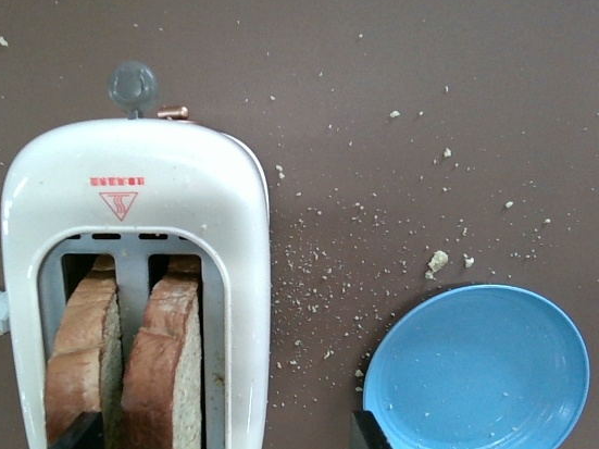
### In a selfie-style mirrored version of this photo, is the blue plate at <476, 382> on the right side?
no

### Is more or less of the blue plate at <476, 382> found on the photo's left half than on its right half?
less

